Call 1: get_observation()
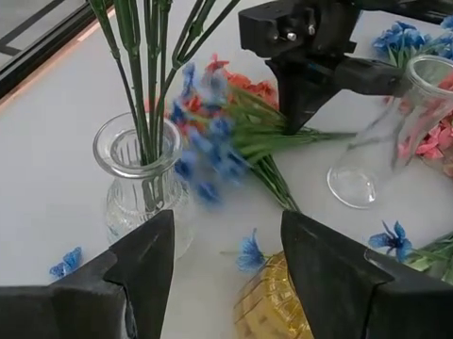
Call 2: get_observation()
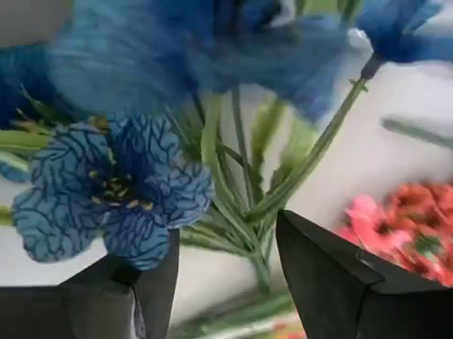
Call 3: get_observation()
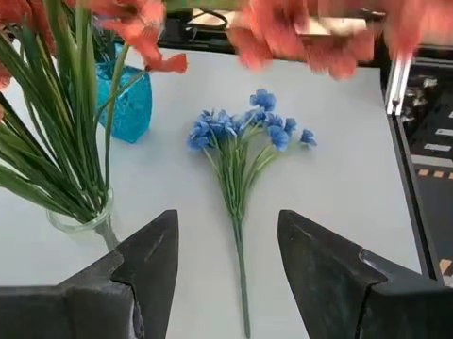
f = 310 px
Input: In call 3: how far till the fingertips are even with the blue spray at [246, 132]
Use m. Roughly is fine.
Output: 0.33 metres from the fingertips.
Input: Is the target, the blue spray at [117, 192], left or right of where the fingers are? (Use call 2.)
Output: Confirmed: left.
